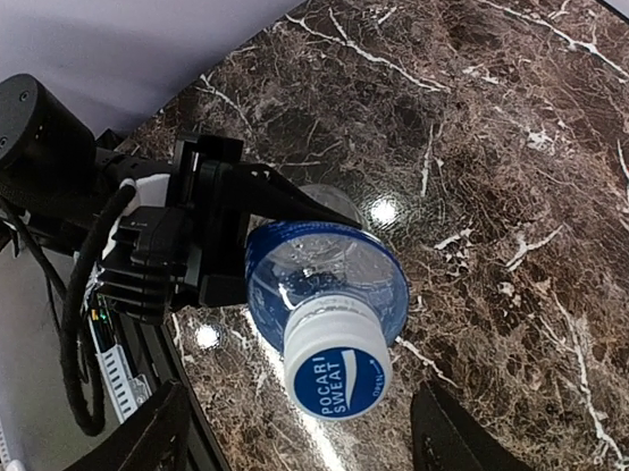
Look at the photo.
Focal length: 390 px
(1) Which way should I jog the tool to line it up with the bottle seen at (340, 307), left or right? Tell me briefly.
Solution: Going by the photo, right.
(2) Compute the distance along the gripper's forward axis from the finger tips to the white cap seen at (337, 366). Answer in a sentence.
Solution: It's 0.6 centimeters.
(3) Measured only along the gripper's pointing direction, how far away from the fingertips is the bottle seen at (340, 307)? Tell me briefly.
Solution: Roughly 2.4 centimeters.
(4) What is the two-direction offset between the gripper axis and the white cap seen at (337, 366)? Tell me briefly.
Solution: Approximately 0.9 centimeters right and 0.9 centimeters up.
